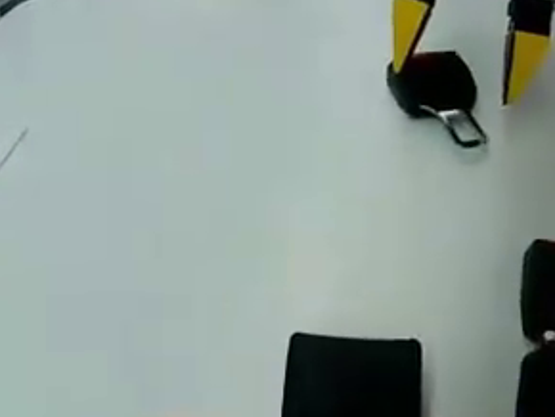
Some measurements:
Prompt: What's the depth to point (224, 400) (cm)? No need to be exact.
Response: The distance from the camera to point (224, 400) comes out to 15 cm.

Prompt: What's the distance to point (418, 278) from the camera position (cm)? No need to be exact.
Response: The z-distance from the camera to point (418, 278) is 17 cm.

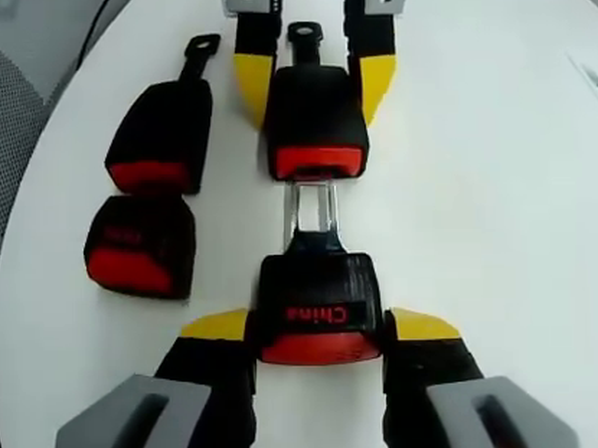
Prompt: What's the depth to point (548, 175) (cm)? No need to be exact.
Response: The distance from the camera to point (548, 175) comes out to 17 cm.

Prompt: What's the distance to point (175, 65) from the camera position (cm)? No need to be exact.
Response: The z-distance from the camera to point (175, 65) is 21 cm.

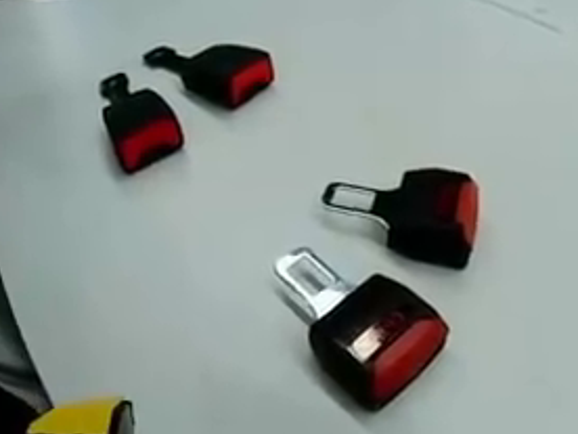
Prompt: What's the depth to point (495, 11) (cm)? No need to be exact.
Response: The distance from the camera to point (495, 11) comes out to 48 cm.

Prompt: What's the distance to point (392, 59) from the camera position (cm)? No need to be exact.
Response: The z-distance from the camera to point (392, 59) is 39 cm.

